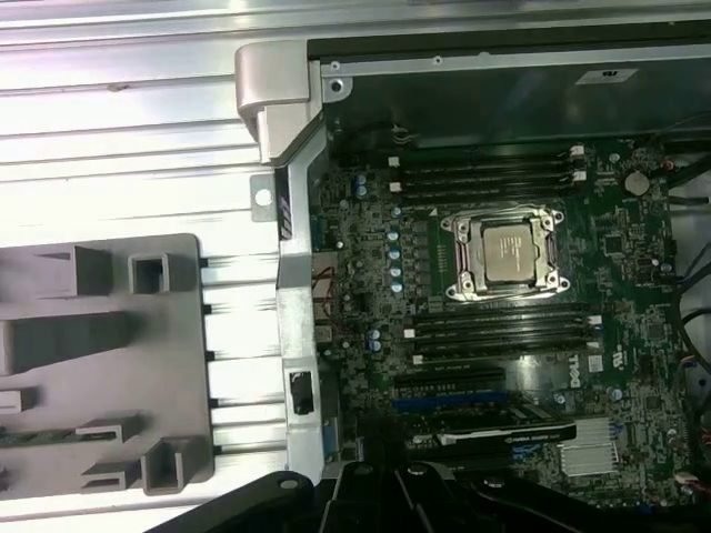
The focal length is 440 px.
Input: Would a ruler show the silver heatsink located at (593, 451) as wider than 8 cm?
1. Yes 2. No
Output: 2.
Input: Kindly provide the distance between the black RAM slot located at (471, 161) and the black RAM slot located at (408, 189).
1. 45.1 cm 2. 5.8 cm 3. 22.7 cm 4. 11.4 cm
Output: 2.
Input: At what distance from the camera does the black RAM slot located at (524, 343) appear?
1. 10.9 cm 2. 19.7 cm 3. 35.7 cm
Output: 3.
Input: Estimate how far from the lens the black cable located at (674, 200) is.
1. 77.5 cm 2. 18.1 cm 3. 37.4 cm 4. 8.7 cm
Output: 3.
